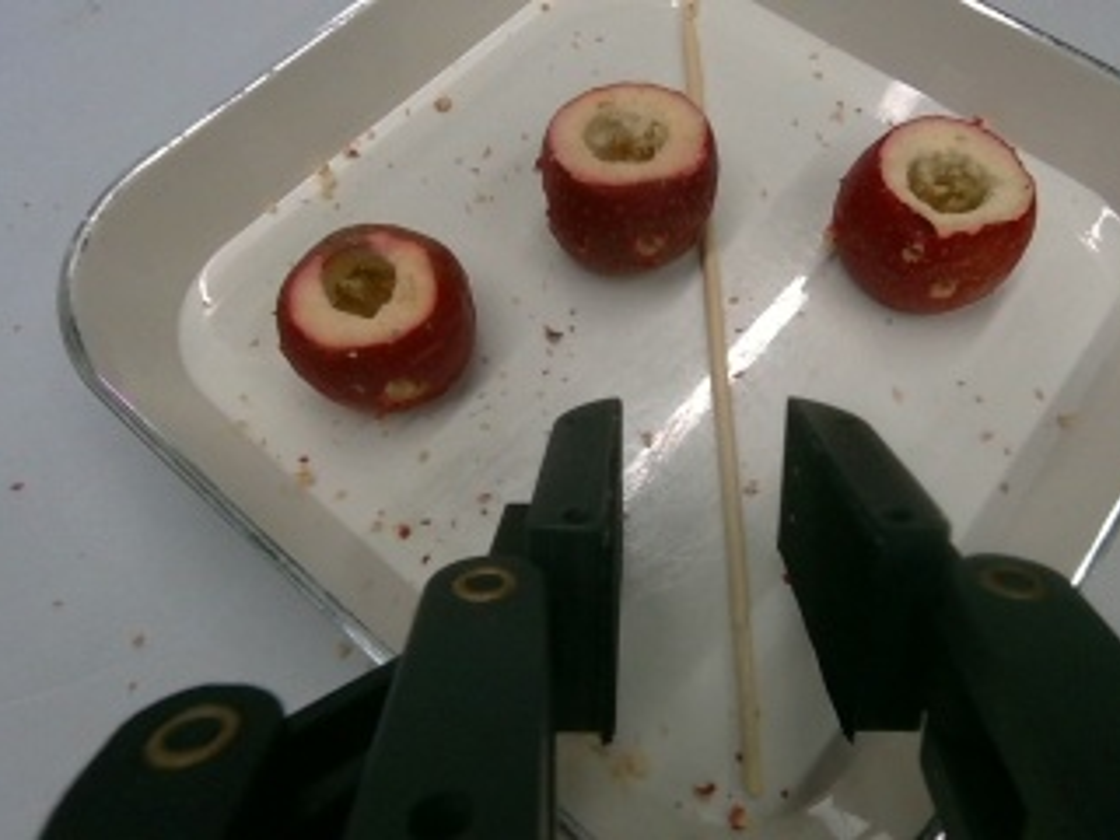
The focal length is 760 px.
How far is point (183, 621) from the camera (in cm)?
11.2
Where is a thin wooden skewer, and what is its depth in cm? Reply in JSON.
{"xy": [733, 509], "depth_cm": 11.7}
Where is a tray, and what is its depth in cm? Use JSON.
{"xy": [1027, 393], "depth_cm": 12.5}
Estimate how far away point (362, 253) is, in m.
0.115
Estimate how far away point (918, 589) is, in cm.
6.6
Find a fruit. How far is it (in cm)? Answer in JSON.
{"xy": [939, 201], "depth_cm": 12.2}
